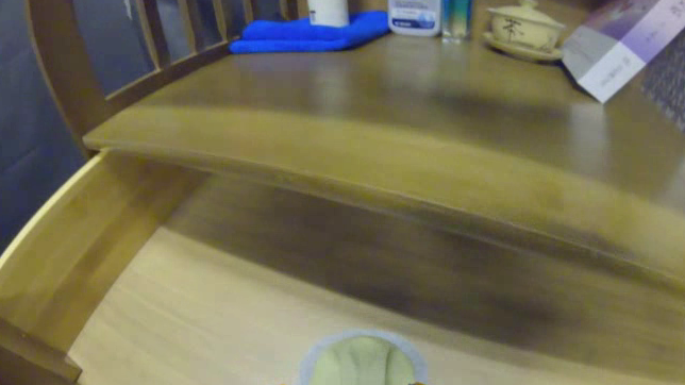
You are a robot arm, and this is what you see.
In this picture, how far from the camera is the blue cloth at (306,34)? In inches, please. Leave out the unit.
12.1
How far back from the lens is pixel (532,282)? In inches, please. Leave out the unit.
8.4
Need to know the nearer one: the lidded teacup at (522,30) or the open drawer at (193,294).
open drawer
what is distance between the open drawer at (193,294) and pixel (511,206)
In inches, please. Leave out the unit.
8.6
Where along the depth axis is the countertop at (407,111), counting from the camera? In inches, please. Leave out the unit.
7.1
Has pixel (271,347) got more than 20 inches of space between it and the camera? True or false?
False.
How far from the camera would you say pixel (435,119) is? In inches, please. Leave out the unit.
6.7
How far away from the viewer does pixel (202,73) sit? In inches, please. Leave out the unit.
11.6
